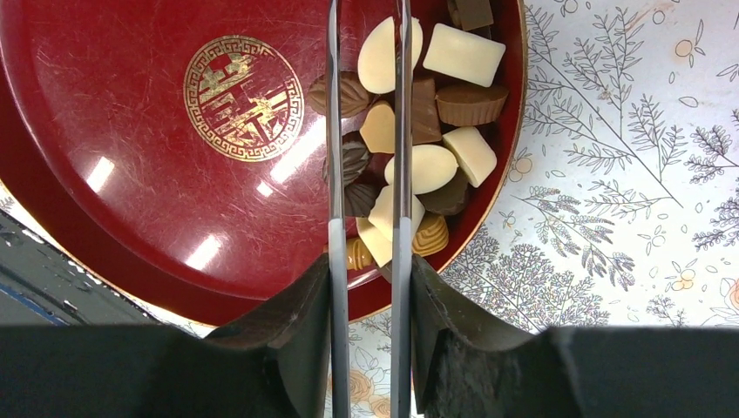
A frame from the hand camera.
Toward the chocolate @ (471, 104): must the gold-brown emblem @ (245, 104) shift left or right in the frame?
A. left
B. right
B.
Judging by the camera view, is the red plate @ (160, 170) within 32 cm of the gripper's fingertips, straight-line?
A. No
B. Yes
B.
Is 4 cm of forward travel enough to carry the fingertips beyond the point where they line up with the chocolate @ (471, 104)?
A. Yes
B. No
B.
